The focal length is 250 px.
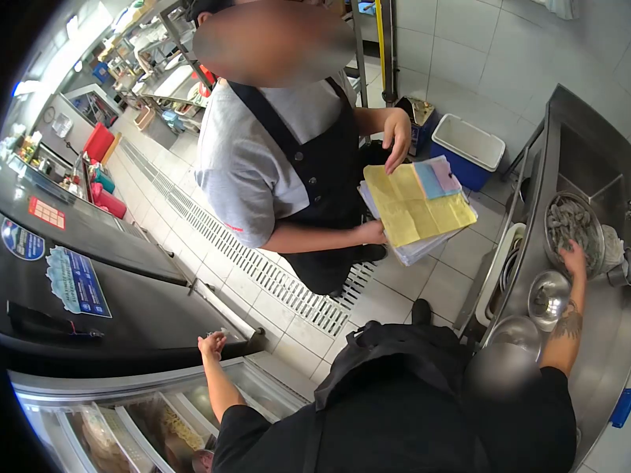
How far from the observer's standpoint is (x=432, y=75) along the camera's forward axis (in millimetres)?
1107

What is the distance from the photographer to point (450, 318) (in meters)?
1.21

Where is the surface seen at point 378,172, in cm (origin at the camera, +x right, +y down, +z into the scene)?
(15.1, -15.9, 57.6)

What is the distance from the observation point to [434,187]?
24.15 inches

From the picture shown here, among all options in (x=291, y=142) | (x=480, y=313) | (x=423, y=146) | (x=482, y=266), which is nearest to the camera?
(x=291, y=142)

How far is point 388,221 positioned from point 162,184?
2794 mm

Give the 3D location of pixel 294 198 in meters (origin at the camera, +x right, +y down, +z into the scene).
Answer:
(-0.040, -0.072, 0.461)

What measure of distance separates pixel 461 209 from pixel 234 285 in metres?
1.59

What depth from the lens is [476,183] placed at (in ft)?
4.44

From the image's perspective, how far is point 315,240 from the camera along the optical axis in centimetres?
55.4

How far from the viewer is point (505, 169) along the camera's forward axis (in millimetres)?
1210

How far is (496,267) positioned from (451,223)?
485 millimetres

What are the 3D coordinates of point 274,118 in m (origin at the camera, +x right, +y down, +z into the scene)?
(-0.073, -0.188, 0.358)

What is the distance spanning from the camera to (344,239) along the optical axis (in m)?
0.56

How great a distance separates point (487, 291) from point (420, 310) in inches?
22.38

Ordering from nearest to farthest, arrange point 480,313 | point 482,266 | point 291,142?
point 291,142 < point 480,313 < point 482,266

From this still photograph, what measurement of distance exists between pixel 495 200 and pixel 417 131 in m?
0.72

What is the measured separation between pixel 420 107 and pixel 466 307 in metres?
1.28

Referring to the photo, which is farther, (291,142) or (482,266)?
(482,266)

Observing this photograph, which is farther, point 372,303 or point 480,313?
point 372,303

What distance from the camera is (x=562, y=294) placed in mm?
442

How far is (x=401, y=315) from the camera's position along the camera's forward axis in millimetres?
1322
